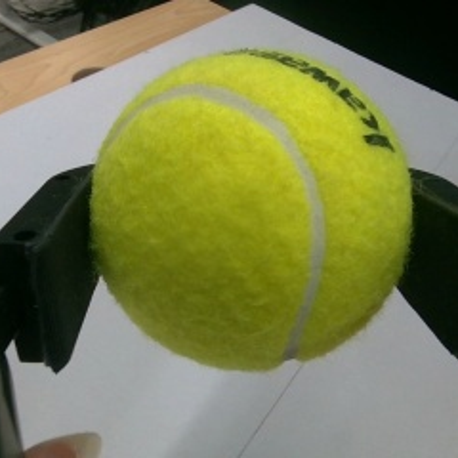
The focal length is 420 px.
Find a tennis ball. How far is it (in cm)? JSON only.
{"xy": [252, 197], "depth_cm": 7.1}
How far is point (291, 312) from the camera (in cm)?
7.7
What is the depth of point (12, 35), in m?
1.76
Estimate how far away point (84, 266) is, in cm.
9.5
